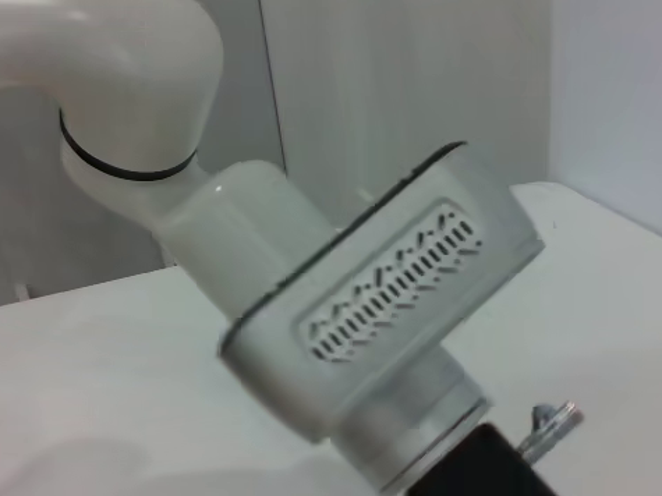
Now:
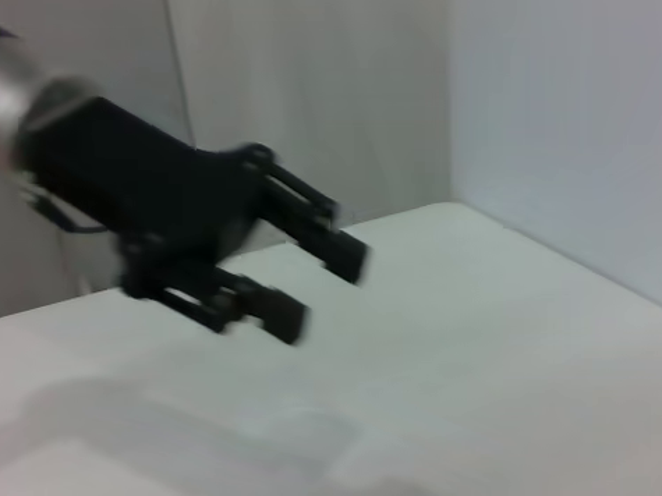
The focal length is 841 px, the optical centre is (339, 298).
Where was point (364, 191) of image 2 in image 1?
hidden
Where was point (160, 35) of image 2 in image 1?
[254, 9]
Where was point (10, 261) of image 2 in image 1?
[101, 229]
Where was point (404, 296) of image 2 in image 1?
hidden
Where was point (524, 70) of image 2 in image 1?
[638, 48]
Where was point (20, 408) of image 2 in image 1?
[123, 372]
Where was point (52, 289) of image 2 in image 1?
[140, 258]
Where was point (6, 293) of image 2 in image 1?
[97, 260]
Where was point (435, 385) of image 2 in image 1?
[534, 370]
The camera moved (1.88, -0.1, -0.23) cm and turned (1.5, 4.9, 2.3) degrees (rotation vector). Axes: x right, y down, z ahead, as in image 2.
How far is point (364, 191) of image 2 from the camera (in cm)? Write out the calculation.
In image 1: hidden, so can't triangulate
Depth by eye ≈ 127.0 cm
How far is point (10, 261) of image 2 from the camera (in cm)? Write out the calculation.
In image 1: (101, 229)
Lens distortion: small
Without the rotation = (101, 229) rotated by (-1.5, -4.9, -2.3) degrees = (19, 261)
Disparity in x = 19 − 10 = 9 px, too small to triangulate
Depth by eye ≈ 203.8 cm
